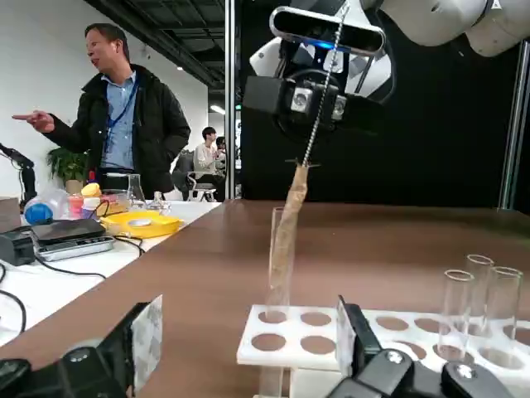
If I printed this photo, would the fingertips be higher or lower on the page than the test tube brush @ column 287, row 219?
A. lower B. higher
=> A
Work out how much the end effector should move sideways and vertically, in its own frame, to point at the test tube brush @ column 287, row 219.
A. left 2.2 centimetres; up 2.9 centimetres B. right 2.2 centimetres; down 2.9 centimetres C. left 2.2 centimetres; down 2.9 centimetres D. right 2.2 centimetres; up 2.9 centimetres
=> D
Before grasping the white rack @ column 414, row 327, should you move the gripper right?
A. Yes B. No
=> A
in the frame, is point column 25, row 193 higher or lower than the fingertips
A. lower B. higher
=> B
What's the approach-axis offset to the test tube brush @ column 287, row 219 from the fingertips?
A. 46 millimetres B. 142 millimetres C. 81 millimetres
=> C
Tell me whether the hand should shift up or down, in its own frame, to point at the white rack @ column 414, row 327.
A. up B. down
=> B
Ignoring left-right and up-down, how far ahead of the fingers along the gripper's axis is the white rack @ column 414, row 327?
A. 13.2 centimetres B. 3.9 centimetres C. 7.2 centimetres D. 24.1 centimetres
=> C
